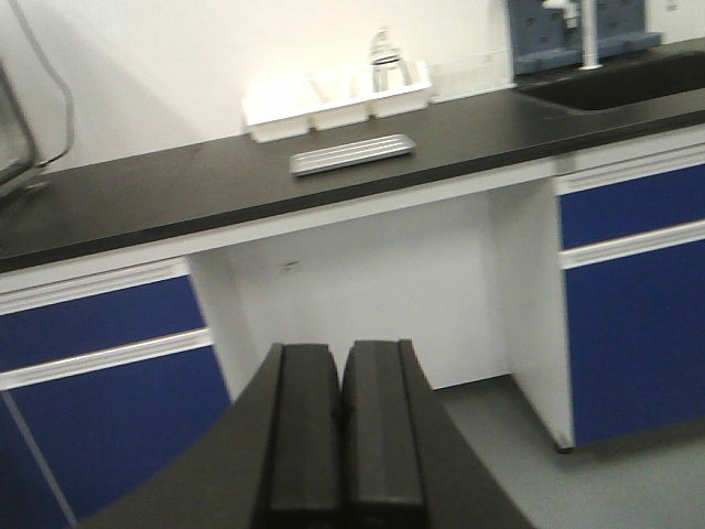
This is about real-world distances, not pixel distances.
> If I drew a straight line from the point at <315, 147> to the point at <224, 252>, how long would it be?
~33 cm
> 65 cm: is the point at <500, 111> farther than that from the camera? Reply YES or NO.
YES
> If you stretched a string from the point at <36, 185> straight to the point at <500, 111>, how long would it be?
~118 cm
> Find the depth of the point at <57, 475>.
~109 cm
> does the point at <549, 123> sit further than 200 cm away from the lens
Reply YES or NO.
NO
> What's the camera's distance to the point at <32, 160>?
~140 cm
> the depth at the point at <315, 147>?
~124 cm
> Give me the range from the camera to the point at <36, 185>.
~143 cm
